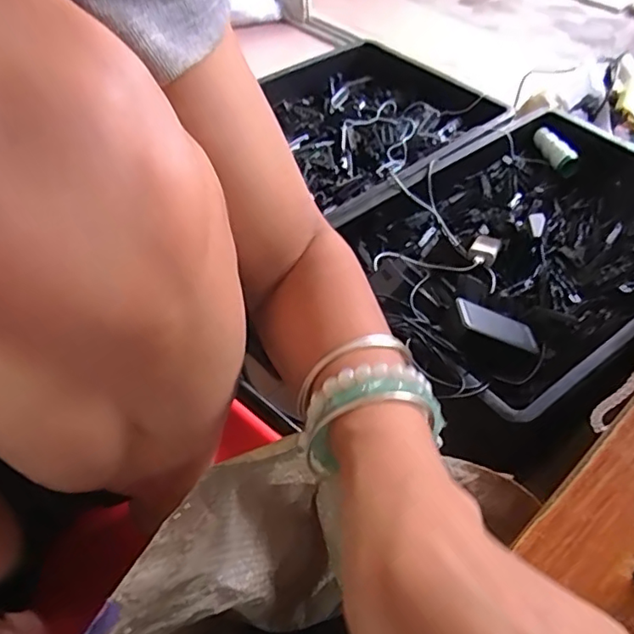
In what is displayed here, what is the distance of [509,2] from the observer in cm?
223.7

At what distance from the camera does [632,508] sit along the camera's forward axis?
0.243m

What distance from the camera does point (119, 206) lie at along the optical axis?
0.498 ft

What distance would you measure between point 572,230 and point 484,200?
0.492ft

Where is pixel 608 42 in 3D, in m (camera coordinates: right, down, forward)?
(0.998, -0.930, 1.921)

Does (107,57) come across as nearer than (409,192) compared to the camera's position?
Yes

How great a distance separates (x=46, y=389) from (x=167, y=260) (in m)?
0.056

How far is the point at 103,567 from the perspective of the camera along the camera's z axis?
1.453 ft

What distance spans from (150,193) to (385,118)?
1034 mm

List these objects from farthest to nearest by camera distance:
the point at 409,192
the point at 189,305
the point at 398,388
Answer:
1. the point at 409,192
2. the point at 398,388
3. the point at 189,305

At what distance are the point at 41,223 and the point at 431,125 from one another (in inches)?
41.34

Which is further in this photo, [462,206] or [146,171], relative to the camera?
[462,206]

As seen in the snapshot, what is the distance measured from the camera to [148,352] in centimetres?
18.5

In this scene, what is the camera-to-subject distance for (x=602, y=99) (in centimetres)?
115.0

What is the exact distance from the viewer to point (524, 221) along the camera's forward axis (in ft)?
2.836

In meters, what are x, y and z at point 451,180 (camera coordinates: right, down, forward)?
(0.231, -0.232, 0.963)

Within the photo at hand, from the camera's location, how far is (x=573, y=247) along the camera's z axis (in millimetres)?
860

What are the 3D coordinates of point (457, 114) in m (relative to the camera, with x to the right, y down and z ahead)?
(0.271, -0.384, 1.085)

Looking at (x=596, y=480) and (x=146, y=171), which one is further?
(x=596, y=480)

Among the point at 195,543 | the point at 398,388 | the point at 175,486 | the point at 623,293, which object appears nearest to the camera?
the point at 398,388

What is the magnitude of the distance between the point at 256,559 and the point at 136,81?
244 millimetres

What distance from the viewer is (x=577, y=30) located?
6.372 ft

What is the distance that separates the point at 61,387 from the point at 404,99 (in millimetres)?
1108
